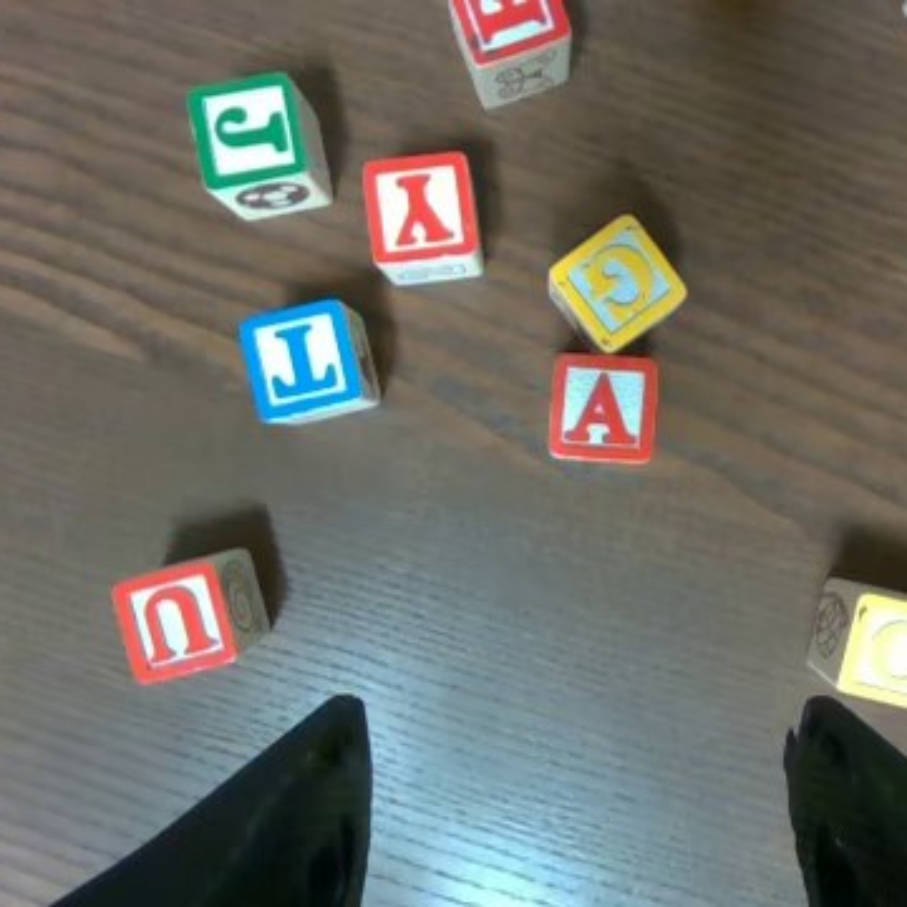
If the gripper's lateral error is its position minus the red-lettered cube at (192, 608)'s, with leftward positive in the camera view, is that error positive or negative? Answer: negative
Mirror the photo across its vertical centre line. From the red-lettered cube at (192, 608), which way is the yellow-topped cube at (616, 288) now, right or left? Answer: left
If the robot kept only the left half of the image, would the yellow-topped cube at (616, 288) still be visible? Answer: no
